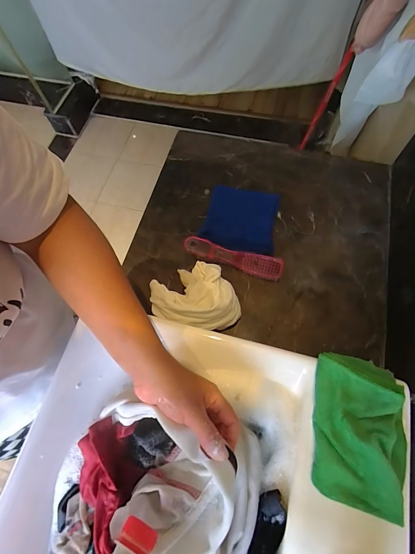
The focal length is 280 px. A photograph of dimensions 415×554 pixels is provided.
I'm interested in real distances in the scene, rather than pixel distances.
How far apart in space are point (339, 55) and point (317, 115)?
0.986 ft

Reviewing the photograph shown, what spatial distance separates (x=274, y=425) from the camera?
34.2 centimetres

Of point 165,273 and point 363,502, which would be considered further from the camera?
point 165,273

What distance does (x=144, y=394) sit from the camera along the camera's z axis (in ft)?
0.945

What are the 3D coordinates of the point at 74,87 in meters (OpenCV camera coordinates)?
(-0.762, -1.078, 1.584)

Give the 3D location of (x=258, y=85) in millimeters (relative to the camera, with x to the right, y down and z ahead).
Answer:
(225, -839, 1216)

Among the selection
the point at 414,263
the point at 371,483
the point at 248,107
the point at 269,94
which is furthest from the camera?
the point at 248,107

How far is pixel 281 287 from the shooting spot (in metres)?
0.521

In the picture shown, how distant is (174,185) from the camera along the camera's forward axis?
618 mm

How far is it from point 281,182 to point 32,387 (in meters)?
0.586

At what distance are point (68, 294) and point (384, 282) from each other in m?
0.512

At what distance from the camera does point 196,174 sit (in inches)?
24.46

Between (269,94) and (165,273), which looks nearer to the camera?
(165,273)

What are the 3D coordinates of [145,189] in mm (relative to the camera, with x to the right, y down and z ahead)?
(-314, -448, 1415)

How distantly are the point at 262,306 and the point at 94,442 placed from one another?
334mm

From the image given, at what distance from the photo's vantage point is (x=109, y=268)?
31.0 cm

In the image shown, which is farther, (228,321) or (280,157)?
(280,157)

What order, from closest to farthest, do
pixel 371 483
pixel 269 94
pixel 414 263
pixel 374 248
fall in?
pixel 371 483 → pixel 414 263 → pixel 374 248 → pixel 269 94

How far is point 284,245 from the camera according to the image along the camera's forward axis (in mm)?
550

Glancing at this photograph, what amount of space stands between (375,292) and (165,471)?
1.433 feet

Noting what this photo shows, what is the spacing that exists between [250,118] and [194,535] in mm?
1715

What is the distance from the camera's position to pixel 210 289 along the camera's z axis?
17.87 inches

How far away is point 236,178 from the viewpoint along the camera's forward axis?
62.5 centimetres
